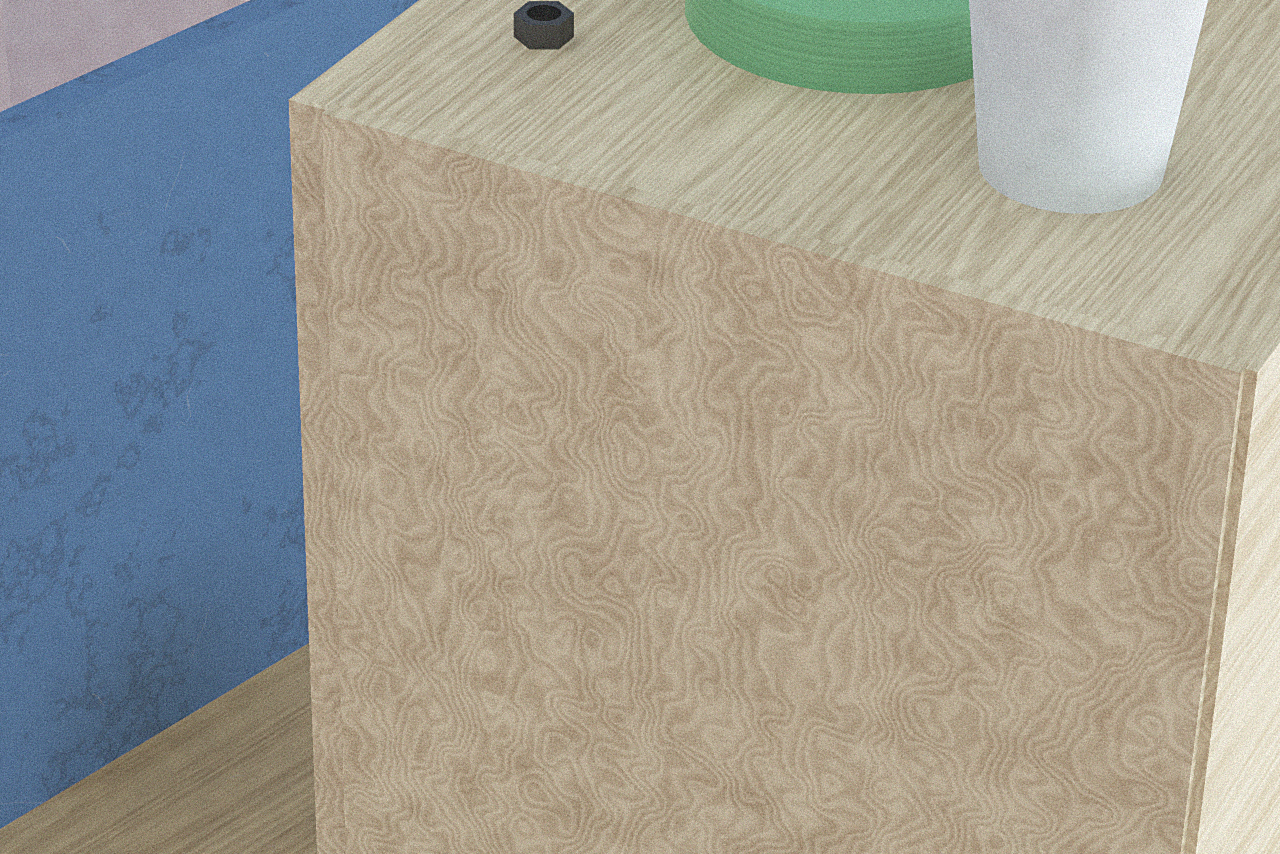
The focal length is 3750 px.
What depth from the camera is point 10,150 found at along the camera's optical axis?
1.66 meters

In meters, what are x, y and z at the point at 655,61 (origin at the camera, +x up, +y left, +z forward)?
(0.111, -0.005, 1.137)

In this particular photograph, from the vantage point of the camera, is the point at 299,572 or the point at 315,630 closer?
the point at 315,630

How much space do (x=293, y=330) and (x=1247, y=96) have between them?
2.657 feet

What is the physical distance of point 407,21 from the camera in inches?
45.50

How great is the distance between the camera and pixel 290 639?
194.6cm

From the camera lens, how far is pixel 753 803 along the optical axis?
3.796ft

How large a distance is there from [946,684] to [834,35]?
0.639 feet

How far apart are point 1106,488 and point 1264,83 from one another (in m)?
0.17

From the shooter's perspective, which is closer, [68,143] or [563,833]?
[563,833]

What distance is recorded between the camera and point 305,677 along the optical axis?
6.346 feet

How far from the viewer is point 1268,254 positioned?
1047 millimetres

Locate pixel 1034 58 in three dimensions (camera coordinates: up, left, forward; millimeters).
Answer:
(102, -109, 1035)

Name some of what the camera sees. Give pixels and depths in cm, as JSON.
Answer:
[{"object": "nut", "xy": [543, 25], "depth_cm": 113.7}]

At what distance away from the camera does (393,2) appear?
5.949 ft

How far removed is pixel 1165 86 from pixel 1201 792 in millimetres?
202

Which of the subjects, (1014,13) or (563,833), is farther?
(563,833)

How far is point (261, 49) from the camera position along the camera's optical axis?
175.5 centimetres
